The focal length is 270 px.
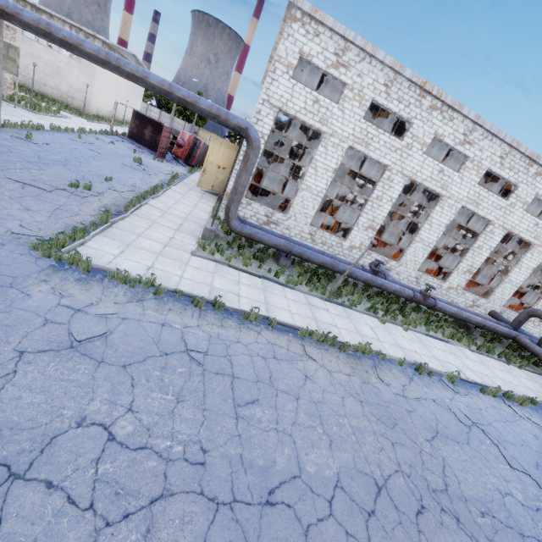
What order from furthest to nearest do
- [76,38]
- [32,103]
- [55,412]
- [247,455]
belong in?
[32,103] → [76,38] → [247,455] → [55,412]

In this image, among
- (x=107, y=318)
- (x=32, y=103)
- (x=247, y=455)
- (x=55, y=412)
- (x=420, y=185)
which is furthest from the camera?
(x=32, y=103)

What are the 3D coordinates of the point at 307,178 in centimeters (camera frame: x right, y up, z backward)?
(222, 558, -1631)

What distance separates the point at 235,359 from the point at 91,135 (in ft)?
83.6

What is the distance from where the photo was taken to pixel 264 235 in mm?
12984

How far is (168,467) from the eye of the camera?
4.00 m

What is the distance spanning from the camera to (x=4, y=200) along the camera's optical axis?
8492 millimetres

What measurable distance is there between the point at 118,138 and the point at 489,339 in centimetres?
3640

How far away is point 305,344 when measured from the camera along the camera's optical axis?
27.3 feet

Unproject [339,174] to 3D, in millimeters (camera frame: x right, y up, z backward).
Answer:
(13081, 18606, -52000)

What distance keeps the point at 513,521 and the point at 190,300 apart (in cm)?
891

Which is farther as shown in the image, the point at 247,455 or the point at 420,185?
the point at 420,185

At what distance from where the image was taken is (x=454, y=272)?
20.3 metres

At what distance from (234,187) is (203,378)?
28.4ft

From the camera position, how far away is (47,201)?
31.4ft

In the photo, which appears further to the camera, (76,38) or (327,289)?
(327,289)

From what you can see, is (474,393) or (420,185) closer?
(474,393)

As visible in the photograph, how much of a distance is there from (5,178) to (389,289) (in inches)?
689

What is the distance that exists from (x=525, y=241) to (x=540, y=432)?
16999 millimetres

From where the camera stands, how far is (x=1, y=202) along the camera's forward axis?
8289 millimetres

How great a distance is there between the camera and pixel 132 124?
2897 centimetres

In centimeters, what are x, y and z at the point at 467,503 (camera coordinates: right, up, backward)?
(412, -487, -567)

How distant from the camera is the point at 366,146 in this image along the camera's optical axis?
52.1 feet
